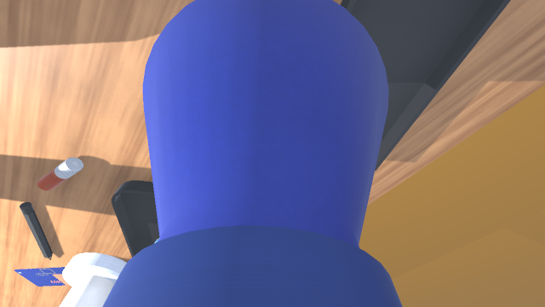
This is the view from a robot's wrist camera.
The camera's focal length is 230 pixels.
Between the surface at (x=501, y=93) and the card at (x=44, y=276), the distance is 61.8 centimeters.
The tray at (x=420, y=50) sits 16.2 centimeters from the camera.
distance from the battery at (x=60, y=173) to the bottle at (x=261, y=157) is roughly 27.5 centimeters
